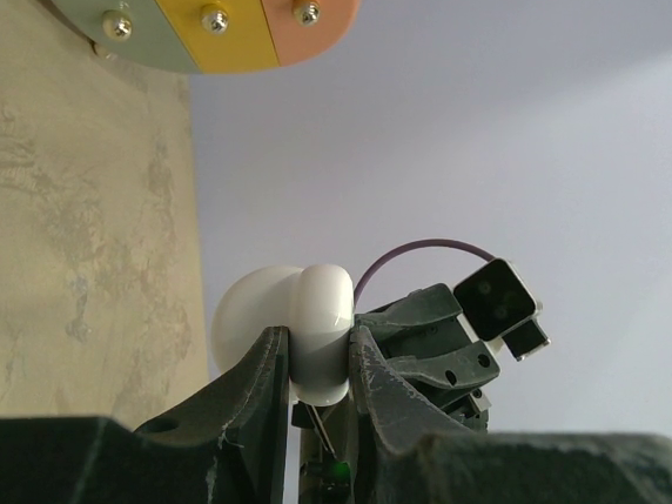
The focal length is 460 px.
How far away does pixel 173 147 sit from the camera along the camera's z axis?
64.9 cm

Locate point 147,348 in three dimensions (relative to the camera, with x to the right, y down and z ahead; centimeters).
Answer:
(-21.4, 11.0, 51.9)

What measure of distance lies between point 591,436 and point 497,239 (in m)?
0.795

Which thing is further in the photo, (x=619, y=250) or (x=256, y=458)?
(x=619, y=250)

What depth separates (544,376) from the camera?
0.793m

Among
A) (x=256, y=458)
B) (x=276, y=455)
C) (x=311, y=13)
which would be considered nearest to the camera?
(x=256, y=458)

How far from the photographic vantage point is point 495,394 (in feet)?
2.588

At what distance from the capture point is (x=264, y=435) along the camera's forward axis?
10.0cm

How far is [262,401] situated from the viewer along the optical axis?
9.3 cm

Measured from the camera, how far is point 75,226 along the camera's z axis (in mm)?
394

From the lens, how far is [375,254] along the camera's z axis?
77.3cm

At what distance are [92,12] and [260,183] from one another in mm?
418

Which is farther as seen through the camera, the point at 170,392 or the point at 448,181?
the point at 448,181

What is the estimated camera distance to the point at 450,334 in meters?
0.265

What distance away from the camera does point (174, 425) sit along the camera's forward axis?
0.072m

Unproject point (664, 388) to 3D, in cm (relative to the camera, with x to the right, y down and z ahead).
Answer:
(59.4, 24.6, 80.2)

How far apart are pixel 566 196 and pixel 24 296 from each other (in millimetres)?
790

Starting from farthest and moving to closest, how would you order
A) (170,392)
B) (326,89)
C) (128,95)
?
(326,89) > (170,392) > (128,95)

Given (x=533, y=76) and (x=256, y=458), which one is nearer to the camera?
(x=256, y=458)

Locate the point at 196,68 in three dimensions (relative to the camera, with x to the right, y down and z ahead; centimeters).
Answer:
(-13.8, -18.2, 45.7)

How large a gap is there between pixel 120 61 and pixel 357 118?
38.4cm

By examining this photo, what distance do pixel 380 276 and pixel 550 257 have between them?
0.994 ft

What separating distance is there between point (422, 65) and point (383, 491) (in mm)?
809
